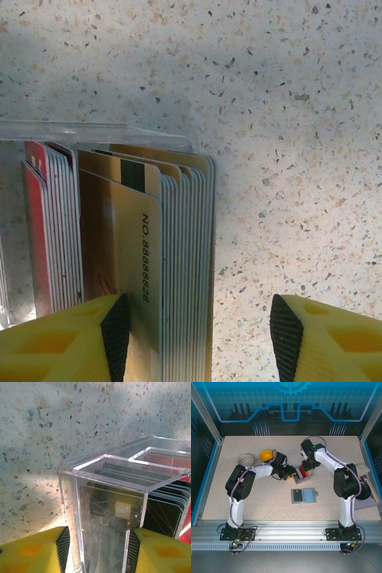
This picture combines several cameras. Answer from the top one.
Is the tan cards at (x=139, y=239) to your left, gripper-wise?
Yes.
